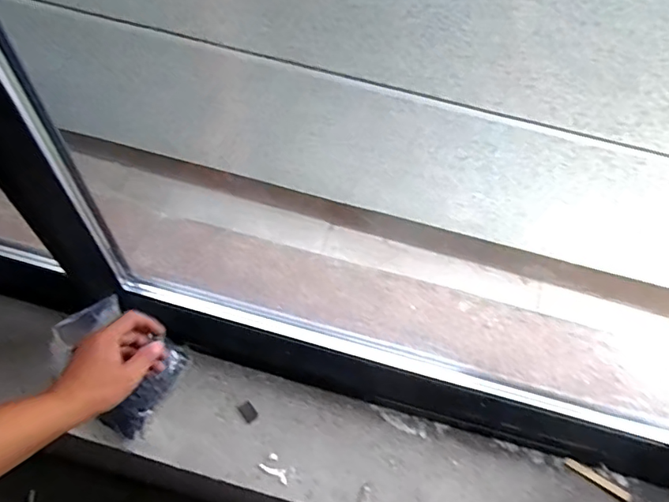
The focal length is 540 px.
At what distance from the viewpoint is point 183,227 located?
1.080 metres

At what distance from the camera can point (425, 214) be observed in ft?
5.873

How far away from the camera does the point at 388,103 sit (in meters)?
1.465

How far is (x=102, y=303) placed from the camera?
89.7 cm

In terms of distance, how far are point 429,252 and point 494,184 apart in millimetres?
413

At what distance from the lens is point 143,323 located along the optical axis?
25.40 inches

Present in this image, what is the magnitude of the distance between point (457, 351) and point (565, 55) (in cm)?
72.3

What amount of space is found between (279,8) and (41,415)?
107.7 cm

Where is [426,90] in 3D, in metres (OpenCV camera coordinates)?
(0.237, -0.412, 1.371)

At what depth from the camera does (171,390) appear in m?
0.904

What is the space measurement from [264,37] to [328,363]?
890 millimetres

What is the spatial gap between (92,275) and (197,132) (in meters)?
0.959

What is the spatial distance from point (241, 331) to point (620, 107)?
1.026 meters

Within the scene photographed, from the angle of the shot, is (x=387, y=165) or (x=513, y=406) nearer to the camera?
(x=513, y=406)

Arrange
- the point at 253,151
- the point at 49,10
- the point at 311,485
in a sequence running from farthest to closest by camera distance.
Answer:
1. the point at 253,151
2. the point at 49,10
3. the point at 311,485

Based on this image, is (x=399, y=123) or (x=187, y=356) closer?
(x=187, y=356)

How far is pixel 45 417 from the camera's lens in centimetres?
52.8

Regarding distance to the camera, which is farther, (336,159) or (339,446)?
(336,159)

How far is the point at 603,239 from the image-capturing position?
1674 millimetres

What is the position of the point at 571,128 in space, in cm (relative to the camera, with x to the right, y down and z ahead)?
(59.3, -30.7, 133.8)

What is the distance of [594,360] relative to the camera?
0.982m

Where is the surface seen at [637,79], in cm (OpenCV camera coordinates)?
(68.0, -38.5, 119.9)

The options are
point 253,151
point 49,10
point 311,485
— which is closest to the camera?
point 311,485
